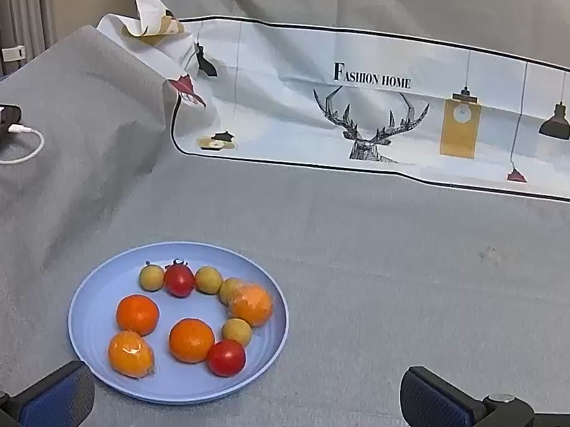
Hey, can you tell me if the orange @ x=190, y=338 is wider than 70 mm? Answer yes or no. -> no
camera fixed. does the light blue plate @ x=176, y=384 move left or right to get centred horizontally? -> right
